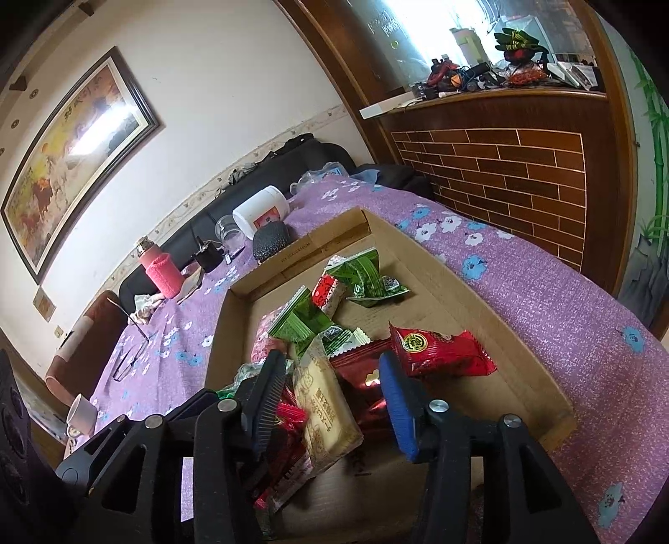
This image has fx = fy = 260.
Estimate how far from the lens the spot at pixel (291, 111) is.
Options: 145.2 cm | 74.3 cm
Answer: 145.2 cm
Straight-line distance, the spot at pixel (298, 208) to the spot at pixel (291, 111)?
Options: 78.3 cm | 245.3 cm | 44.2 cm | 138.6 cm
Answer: 138.6 cm
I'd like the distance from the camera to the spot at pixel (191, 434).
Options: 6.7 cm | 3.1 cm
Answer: 6.7 cm
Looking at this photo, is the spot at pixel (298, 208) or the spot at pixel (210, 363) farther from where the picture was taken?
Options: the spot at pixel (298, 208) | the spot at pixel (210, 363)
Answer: the spot at pixel (298, 208)
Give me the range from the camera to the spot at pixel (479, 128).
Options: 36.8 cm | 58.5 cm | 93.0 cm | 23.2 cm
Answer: 58.5 cm
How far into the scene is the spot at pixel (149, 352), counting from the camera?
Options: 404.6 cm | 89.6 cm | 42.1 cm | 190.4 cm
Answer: 42.1 cm
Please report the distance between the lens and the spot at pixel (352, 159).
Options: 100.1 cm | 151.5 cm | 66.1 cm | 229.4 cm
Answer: 151.5 cm
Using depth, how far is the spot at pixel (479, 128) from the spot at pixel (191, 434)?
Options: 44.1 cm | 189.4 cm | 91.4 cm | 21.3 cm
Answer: 91.4 cm
